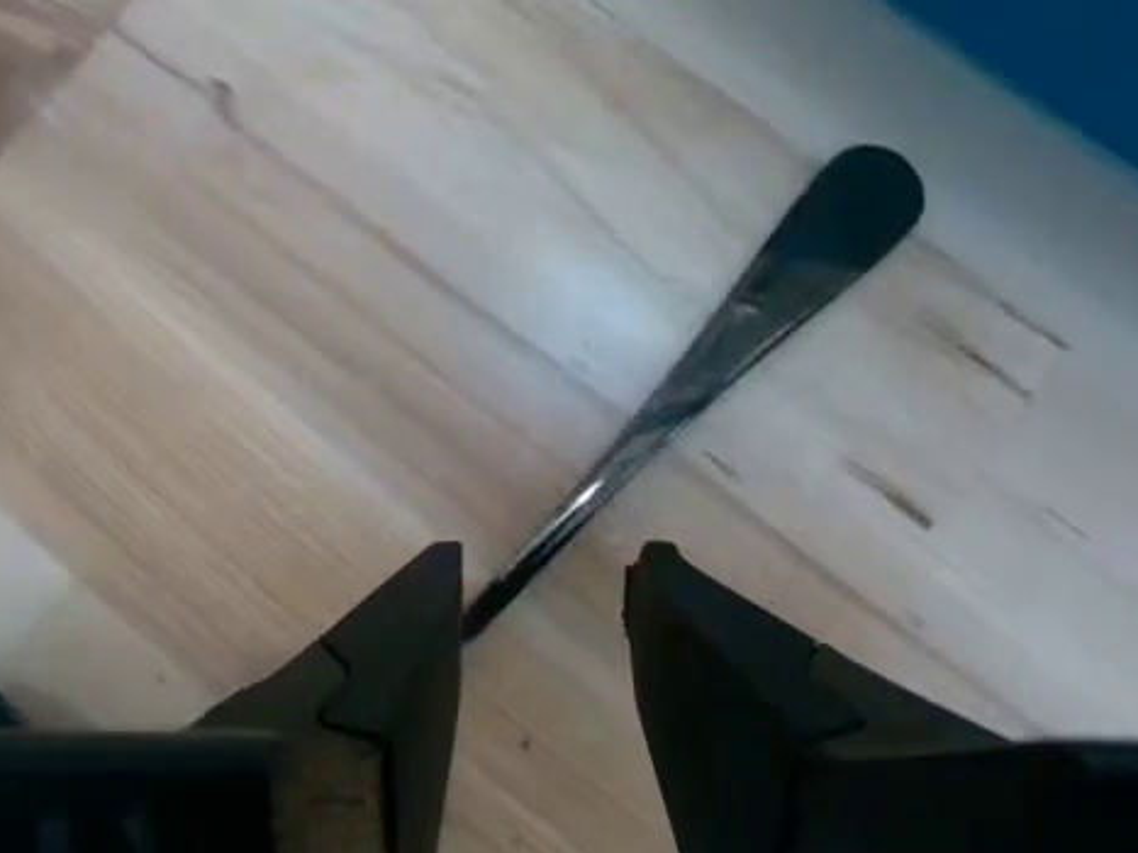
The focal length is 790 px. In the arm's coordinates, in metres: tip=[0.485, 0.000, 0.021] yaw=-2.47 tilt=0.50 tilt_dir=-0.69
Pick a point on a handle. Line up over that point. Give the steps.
Handle: at (703, 366)
Where the gripper would land: (544, 572)
Gap right in the picture ≈ 0.026 m
Gap up in the picture ≈ 0.033 m
Picture right, in the arm's axes = (cos(yaw), sin(yaw)) = (cos(-2.47), sin(-2.47)) = (-0.783, -0.622)
Picture up, in the arm's axes = (-sin(yaw), cos(yaw)) = (0.622, -0.783)
Move = gap right · picture right + gap up · picture up = 0.026 · (-0.783, -0.622) + 0.033 · (0.622, -0.783) = (0.000, -0.042) m
New position = tip + move = (0.485, 0.000) + (0.000, -0.042) = (0.485, -0.042) m
Distance to move = √(0.000² + (-0.042)²) = 0.042 m
Lined up before moving (within 0.02 m)? 0.042 ≥ 0.02, so no
